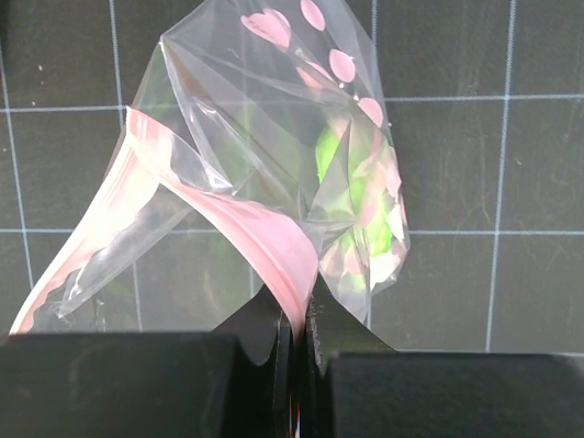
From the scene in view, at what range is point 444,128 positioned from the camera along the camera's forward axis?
341 millimetres

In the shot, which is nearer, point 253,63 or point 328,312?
point 328,312

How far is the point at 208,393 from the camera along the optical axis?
0.105 ft

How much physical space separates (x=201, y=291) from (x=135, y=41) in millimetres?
223

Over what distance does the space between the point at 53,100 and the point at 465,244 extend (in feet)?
1.228

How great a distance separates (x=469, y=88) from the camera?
1.093 ft

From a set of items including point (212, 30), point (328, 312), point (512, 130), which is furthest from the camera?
point (212, 30)

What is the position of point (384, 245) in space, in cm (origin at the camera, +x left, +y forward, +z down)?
(-7.8, 35.8, 2.2)

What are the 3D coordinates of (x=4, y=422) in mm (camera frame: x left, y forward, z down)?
(20, 30, 14)

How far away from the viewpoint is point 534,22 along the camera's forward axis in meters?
0.319

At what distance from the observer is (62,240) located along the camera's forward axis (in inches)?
15.67

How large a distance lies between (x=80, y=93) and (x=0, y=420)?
1.295 ft

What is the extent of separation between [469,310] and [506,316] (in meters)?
0.033

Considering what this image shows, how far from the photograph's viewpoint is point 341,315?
0.308 feet

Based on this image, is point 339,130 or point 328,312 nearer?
point 328,312

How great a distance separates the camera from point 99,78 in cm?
36.5

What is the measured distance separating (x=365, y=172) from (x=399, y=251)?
0.073m

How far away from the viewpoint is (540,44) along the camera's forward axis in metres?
0.321

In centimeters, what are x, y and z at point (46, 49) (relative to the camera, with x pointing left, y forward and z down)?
(20.8, 36.6, -14.3)

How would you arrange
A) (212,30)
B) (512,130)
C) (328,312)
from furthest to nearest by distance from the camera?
(212,30) → (512,130) → (328,312)

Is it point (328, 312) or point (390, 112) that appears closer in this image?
point (328, 312)

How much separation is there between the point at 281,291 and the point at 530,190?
311 millimetres

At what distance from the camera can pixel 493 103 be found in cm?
33.3
